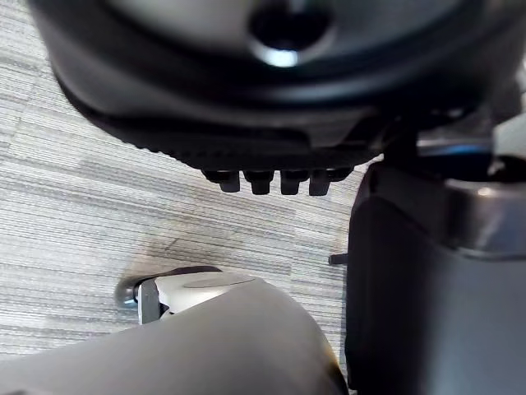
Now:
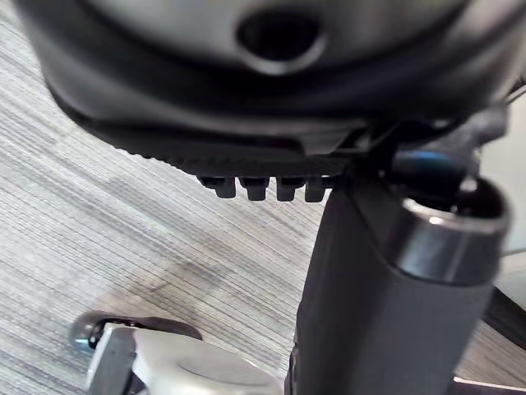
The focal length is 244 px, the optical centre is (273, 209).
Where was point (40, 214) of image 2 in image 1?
[36, 217]
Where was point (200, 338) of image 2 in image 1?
[219, 271]
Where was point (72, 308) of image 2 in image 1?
[108, 282]
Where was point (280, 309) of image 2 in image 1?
[279, 228]
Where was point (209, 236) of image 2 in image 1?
[194, 188]
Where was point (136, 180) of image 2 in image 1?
[105, 157]
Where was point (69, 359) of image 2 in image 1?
[125, 318]
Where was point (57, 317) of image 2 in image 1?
[99, 292]
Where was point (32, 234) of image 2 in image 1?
[40, 237]
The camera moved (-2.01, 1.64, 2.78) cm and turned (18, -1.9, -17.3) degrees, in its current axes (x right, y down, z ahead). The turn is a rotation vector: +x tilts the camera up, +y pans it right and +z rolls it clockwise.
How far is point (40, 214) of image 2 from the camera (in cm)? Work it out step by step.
In image 1: (36, 217)
Lens distortion: small
Corrected for the turn = (36, 217) rotated by (-18, 1.9, 17.3) degrees = (45, 223)
Disparity in y = 223 - 214 = 9 px, too small to triangulate
Estimated depth: about 37.1 cm
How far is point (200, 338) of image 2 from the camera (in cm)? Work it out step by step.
In image 1: (219, 271)
Lens distortion: small
Corrected for the turn = (219, 271) rotated by (-18, 1.9, 17.3) degrees = (191, 339)
Disparity in x = 191 - 200 = -9 px, too small to triangulate
Estimated depth: about 39.2 cm
